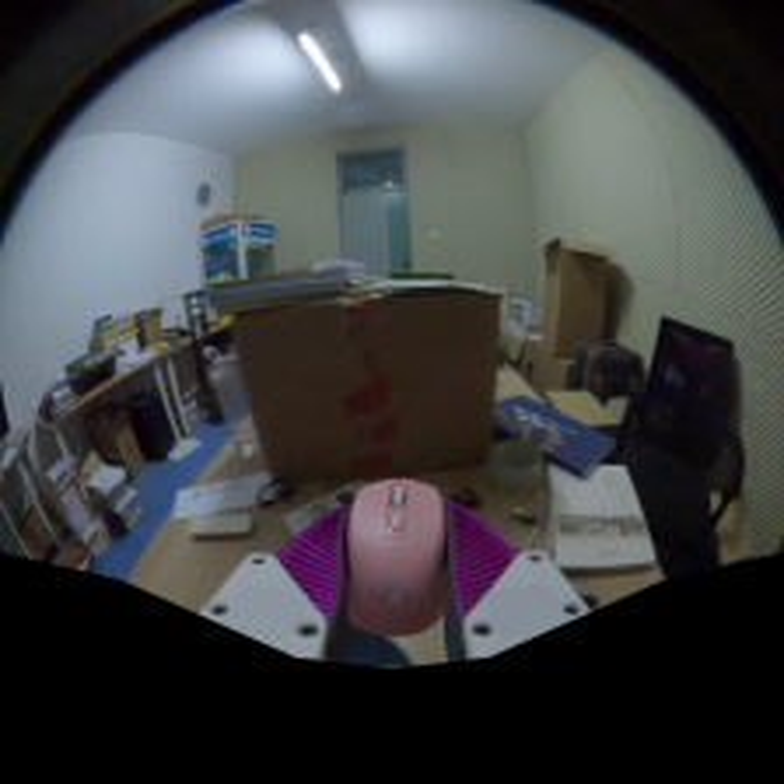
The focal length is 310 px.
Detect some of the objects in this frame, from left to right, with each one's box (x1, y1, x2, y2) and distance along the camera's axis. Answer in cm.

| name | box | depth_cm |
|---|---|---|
| brown cardboard box | [133, 308, 161, 346] | 183.6 |
| white paper sheet | [172, 472, 273, 518] | 49.2 |
| brown cardboard box | [234, 290, 500, 480] | 46.7 |
| blue book | [494, 396, 616, 480] | 54.0 |
| white rectangular box | [508, 298, 542, 329] | 303.3 |
| brown cardboard box | [522, 340, 574, 396] | 209.3 |
| brown cardboard box | [542, 238, 609, 357] | 164.6 |
| white book | [550, 466, 654, 570] | 34.9 |
| black backpack | [570, 340, 644, 402] | 142.0 |

